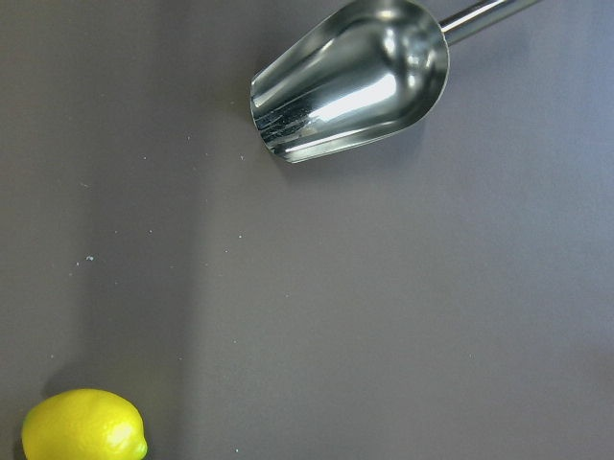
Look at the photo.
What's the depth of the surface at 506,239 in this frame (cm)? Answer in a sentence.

The surface at 506,239 appears at a camera distance of 36.9cm.

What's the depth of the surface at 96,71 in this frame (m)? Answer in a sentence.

In this image, the depth of the surface at 96,71 is roughly 0.339m.

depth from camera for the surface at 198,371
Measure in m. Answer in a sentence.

The range from the camera to the surface at 198,371 is 0.364m.

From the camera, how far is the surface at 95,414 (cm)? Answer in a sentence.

The camera sees the surface at 95,414 at a depth of 31.7cm.

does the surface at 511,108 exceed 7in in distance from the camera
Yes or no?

yes

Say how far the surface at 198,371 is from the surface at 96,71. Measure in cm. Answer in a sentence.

The real-world distance between the surface at 198,371 and the surface at 96,71 is approximately 25.0cm.

